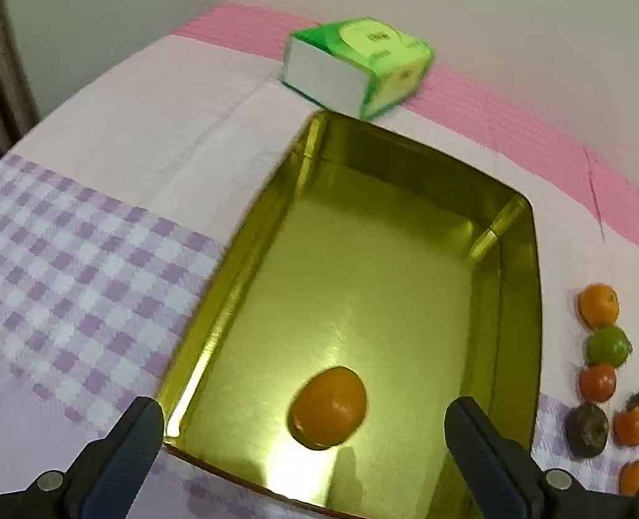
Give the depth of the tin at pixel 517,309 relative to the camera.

22.7 cm

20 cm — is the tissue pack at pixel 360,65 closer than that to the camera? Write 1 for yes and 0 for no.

0

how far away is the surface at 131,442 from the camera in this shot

7.8 cm

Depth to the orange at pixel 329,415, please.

16.4 cm

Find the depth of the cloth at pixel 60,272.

20.6 cm

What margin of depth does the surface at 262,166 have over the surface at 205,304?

11.4 cm

